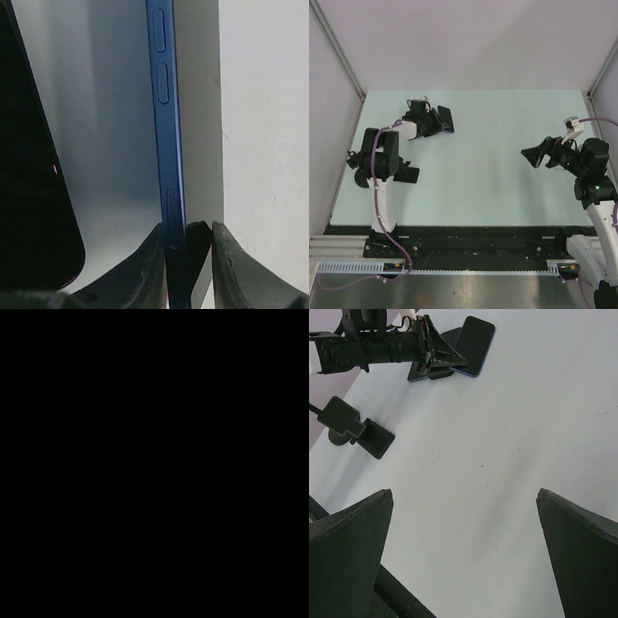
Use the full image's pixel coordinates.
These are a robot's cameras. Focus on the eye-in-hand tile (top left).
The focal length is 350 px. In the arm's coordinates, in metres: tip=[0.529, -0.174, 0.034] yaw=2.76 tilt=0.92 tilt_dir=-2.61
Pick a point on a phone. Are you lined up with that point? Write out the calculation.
Phone: at (164, 98)
Where the gripper would land if lowered straight down: (159, 211)
Offset right in the picture ≈ -0.028 m
Offset up in the picture ≈ 0.050 m
Picture right, in the arm's axes = (cos(yaw), sin(yaw)) = (cos(2.76), sin(2.76)) = (-0.928, 0.372)
Picture up, in the arm's axes = (-sin(yaw), cos(yaw)) = (-0.372, -0.928)
Move = offset right × picture right + offset up × picture up = -0.028 × (-0.928, 0.372) + 0.050 × (-0.372, -0.928) = (0.007, -0.057) m
New position = tip + move = (0.529, -0.174) + (0.007, -0.057) = (0.536, -0.231) m
Distance to move = √(0.007² + (-0.057)²) = 0.057 m
Lined up (within 0.02 m)? 0.057 ≥ 0.02, so no
